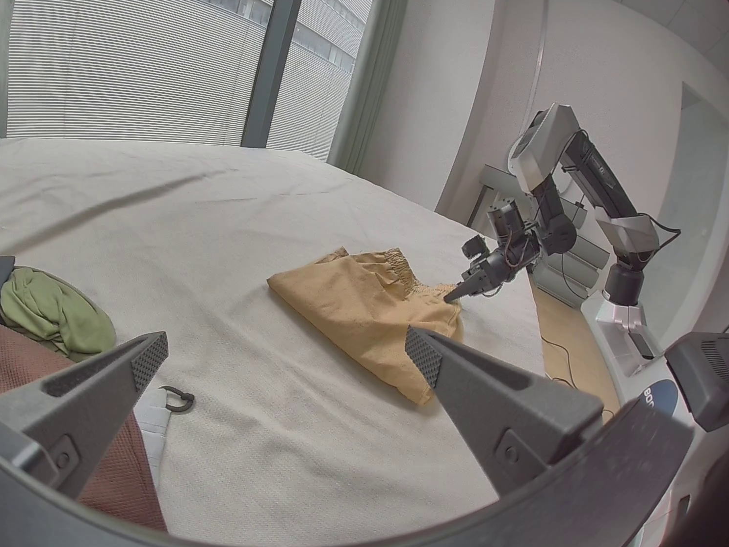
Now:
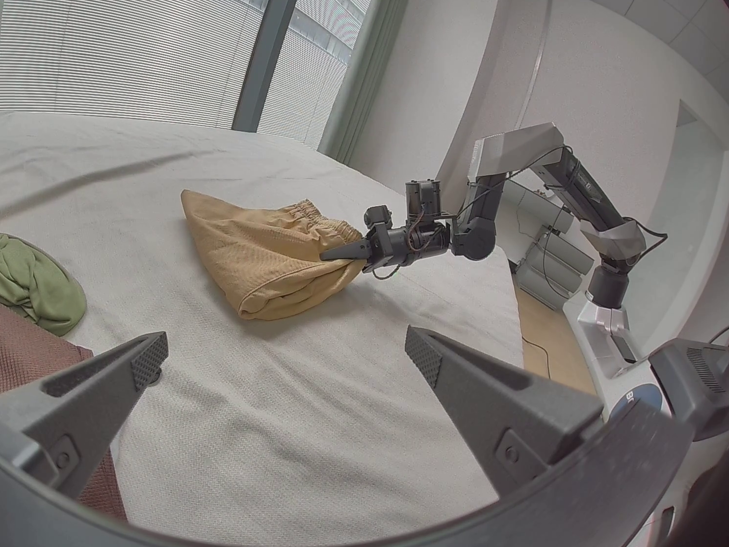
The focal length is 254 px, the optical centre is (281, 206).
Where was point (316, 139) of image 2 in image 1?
[325, 151]
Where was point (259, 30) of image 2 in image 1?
[262, 44]
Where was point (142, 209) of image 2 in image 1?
[161, 235]
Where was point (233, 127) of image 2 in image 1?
[242, 143]
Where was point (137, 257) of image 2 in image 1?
[161, 285]
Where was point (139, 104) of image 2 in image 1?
[149, 125]
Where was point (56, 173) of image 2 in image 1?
[73, 201]
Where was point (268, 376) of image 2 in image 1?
[297, 397]
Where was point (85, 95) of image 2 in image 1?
[95, 119]
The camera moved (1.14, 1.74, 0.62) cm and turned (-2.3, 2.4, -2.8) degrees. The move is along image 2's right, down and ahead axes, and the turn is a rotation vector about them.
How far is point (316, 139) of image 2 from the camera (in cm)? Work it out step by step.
Match in image 1: (325, 151)
Lens distortion: small
Corrected for the turn = (325, 151) rotated by (2.3, -2.4, 2.8) degrees = (317, 143)
Disparity in y = 143 - 139 = 4 px, too small to triangulate
Depth ~ 200.2 cm
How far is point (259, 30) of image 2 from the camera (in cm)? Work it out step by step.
Match in image 1: (262, 44)
Lens distortion: too large to triangulate
Depth ~ 131.5 cm
